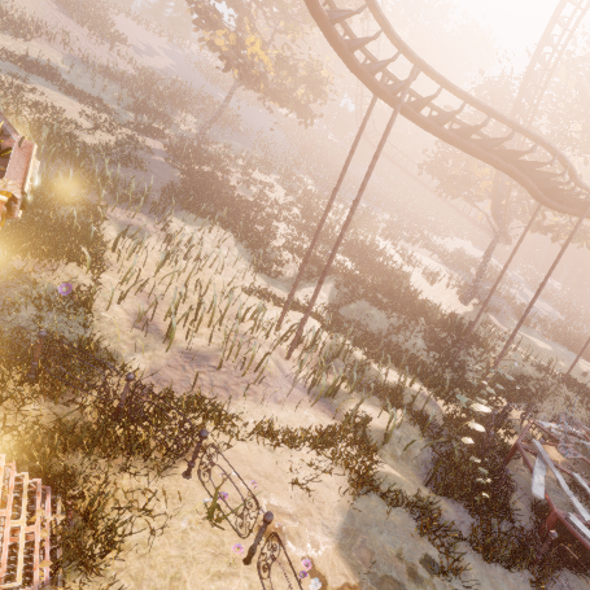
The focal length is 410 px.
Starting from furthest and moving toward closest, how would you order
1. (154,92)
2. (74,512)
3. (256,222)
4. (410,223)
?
(410,223) → (154,92) → (256,222) → (74,512)

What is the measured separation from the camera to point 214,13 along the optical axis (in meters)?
26.8

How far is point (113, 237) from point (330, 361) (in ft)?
31.7

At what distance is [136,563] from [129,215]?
14.9 m

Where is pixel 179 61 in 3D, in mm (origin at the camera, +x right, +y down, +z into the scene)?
(-14038, -29007, 53277)

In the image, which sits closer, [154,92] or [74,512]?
[74,512]

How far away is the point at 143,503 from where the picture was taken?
7264mm

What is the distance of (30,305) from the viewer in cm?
1104

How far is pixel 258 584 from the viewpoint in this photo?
6.52m

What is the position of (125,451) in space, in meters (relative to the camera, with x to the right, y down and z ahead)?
(-3.09, 2.91, 8.05)

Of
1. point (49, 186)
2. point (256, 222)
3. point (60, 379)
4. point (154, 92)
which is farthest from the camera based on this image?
point (154, 92)

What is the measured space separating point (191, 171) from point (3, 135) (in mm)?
23737

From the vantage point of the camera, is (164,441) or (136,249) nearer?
(164,441)

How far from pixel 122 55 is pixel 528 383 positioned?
4455 centimetres

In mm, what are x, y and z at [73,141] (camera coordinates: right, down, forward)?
(-10836, -7577, 21779)

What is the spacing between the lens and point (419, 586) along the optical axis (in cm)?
752

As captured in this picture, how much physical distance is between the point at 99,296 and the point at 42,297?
1.29 meters

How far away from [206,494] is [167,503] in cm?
71

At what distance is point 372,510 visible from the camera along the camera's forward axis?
8.93 m

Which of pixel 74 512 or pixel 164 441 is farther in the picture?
pixel 164 441

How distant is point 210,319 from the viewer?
43.0ft

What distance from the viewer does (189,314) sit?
13.6 m

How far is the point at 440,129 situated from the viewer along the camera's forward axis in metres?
12.4
